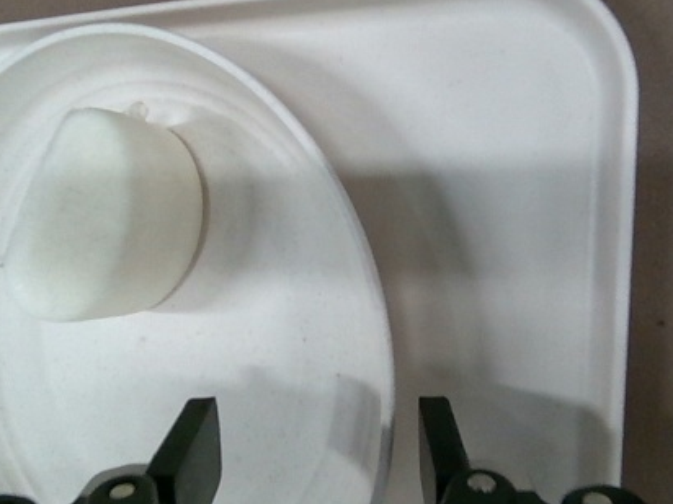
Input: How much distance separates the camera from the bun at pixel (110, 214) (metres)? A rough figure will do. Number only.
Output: 0.17
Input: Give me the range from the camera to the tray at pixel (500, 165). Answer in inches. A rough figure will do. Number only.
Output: 6
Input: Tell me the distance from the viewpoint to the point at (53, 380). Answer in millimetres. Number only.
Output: 250
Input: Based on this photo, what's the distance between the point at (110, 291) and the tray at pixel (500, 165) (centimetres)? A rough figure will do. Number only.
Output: 11
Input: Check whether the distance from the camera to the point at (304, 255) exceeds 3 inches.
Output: Yes
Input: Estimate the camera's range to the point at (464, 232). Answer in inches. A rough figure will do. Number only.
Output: 7
